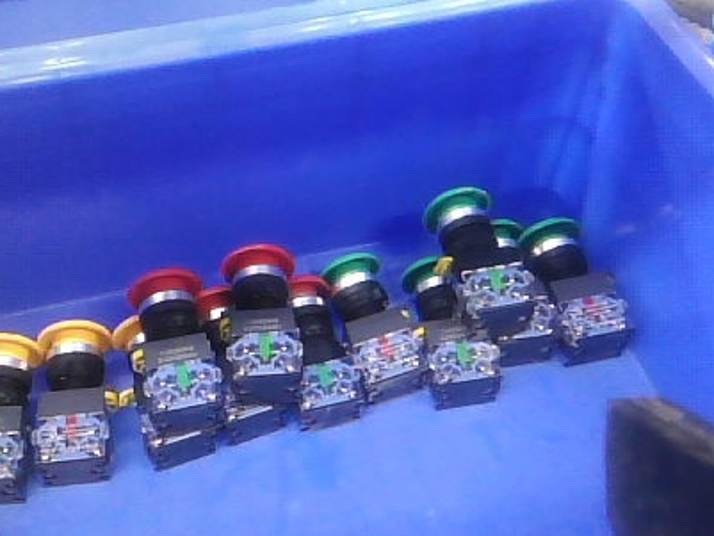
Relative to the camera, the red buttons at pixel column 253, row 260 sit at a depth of 443 mm.
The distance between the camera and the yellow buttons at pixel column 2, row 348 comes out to 428 mm.
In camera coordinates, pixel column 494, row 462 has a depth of 445 mm.
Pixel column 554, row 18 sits 435 mm from the camera.
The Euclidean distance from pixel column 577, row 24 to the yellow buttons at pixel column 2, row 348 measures 327 mm.
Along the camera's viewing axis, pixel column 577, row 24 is 439 mm out.
